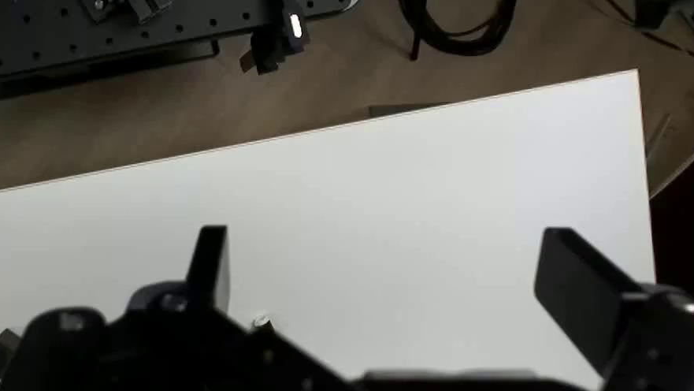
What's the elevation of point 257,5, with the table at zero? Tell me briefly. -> Its height is 3.8 centimeters.
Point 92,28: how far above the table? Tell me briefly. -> Its height is 4.0 centimeters.
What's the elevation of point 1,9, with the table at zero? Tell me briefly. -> It's 4.1 centimeters up.
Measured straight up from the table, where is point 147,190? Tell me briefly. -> It's 0.0 centimeters up.
